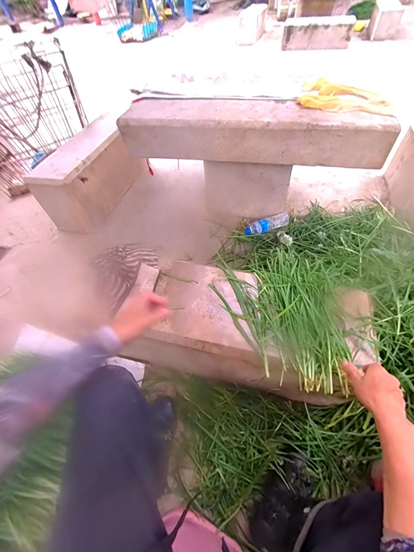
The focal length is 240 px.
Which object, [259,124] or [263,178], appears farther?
[263,178]

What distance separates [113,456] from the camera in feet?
1.212

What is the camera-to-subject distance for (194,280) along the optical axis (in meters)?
0.710

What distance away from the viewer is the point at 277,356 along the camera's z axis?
0.561 meters

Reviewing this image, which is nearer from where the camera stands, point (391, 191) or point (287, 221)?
point (287, 221)

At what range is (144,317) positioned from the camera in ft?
1.390

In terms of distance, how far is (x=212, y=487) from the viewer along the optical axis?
2.144 feet

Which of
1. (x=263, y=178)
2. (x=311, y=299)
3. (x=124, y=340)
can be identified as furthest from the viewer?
(x=263, y=178)

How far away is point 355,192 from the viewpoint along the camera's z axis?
57.49 inches

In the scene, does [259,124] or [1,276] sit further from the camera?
[1,276]

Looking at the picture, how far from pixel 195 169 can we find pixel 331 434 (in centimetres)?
164.2

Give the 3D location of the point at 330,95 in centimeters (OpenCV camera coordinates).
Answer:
(40.6, -59.2, 79.2)

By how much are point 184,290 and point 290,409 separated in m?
0.483

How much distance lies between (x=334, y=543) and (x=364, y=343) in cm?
36.8

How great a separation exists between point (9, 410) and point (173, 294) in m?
0.426

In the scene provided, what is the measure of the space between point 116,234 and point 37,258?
427 millimetres

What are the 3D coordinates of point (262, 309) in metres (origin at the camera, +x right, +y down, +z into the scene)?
(0.145, 0.088, 0.625)

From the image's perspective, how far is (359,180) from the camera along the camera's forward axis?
1.550 meters

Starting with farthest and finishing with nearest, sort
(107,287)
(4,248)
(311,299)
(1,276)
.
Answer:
(4,248) → (1,276) → (107,287) → (311,299)

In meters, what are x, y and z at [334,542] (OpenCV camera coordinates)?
(0.182, 0.383, 0.346)

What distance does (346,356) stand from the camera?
517mm

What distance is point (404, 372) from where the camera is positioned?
0.643 m

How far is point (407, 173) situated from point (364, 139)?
805mm
